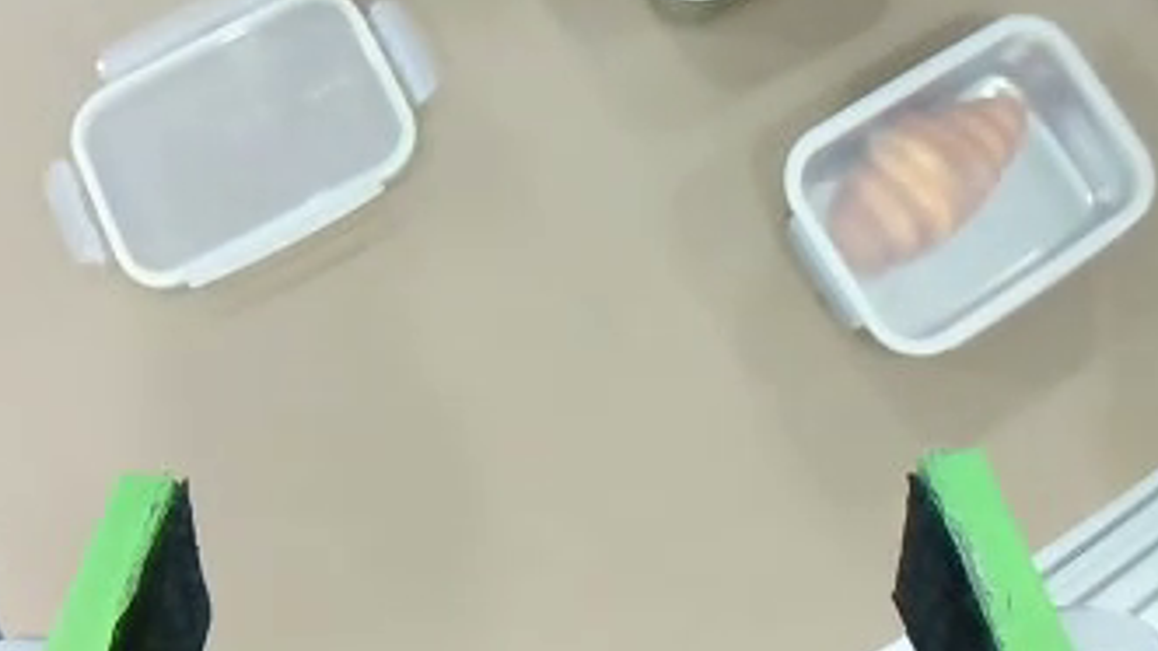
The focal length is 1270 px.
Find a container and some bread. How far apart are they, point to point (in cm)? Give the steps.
Container: at (1079, 180), depth ~ 69.5 cm
Bread: at (928, 169), depth ~ 66.5 cm
Offset in the image plane ~ 10.3 cm
Depth offset = 69.5 - 66.5 = 3.0 cm
Total distance = sqrt(offset in the image plane**2 + depth offset**2) = sqrt(10.3**2 + 3.0**2) = 10.7 cm
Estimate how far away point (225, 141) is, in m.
0.713
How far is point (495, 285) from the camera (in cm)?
69.1
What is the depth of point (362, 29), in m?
0.729
